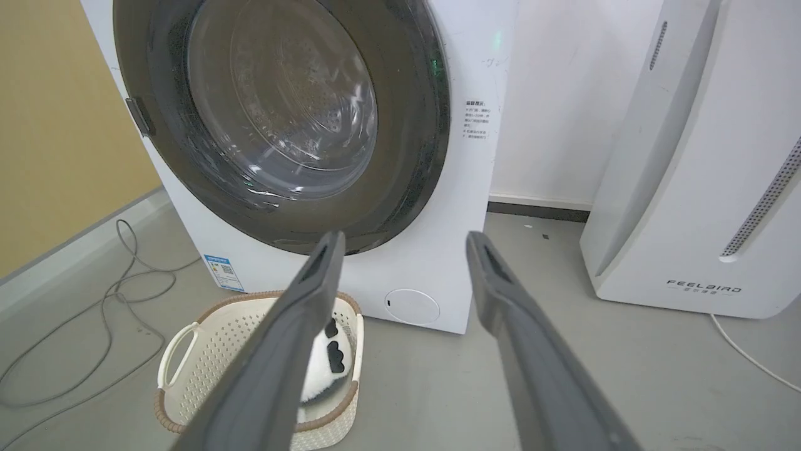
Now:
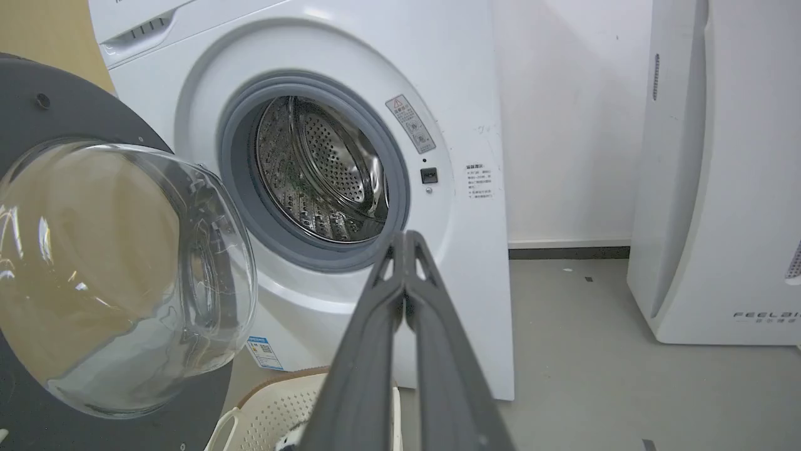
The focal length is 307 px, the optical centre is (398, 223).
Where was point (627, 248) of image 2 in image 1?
[586, 213]
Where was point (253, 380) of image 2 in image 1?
[211, 299]
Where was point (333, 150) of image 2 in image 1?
[312, 70]
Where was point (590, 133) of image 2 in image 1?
[579, 94]
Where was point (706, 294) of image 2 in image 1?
[649, 260]
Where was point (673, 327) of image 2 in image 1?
[612, 287]
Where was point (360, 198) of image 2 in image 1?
[337, 128]
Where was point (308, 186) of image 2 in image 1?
[282, 106]
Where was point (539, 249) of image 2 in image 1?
[506, 204]
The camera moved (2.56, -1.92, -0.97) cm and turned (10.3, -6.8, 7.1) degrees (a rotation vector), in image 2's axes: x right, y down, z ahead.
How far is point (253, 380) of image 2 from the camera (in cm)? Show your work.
Same point in image 1: (211, 299)
Lens distortion: small
Corrected for the turn = (211, 299) rotated by (-10.3, 6.8, -7.1) degrees = (261, 375)
Disparity in x = 261 - 253 = 8 px, too small to triangulate
Estimated depth ≈ 78.8 cm
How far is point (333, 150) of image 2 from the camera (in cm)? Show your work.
Same point in image 1: (312, 70)
Lens distortion: small
Corrected for the turn = (312, 70) rotated by (-10.3, 6.8, -7.1) degrees = (341, 145)
Disparity in x = 341 - 333 = 8 px, too small to triangulate
Estimated depth ≈ 86.3 cm
